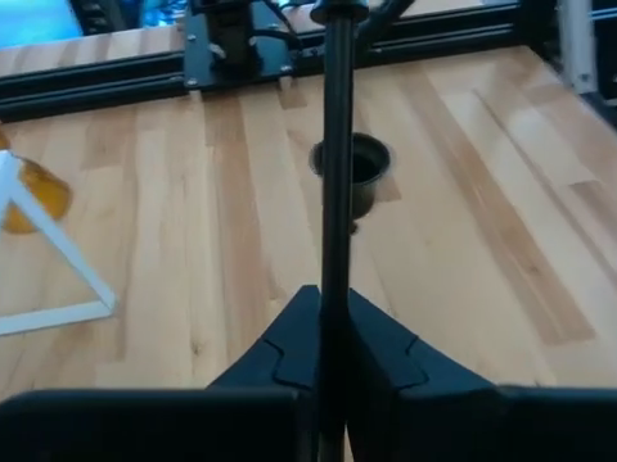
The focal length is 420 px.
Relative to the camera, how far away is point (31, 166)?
0.38 m

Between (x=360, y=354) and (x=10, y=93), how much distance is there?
627 mm

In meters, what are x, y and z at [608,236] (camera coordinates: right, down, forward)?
(0.254, 0.005, 0.362)

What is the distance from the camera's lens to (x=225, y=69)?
0.50 meters

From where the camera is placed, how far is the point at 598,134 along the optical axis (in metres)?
0.44

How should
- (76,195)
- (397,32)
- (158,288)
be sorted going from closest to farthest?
(158,288) → (76,195) → (397,32)

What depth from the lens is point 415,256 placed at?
0.36 m

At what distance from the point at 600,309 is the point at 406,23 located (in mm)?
419

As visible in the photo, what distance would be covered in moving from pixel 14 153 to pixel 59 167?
0.234 feet

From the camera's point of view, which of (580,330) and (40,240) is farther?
(40,240)

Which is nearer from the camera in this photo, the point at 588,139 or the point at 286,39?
the point at 588,139

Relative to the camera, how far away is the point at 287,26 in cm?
50.7

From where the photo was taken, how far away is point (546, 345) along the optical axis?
0.997 ft

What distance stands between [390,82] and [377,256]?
10.23 inches

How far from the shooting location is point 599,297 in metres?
0.33

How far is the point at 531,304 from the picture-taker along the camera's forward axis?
0.33 meters

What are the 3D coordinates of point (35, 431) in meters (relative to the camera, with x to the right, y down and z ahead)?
(-0.024, 0.018, 0.035)
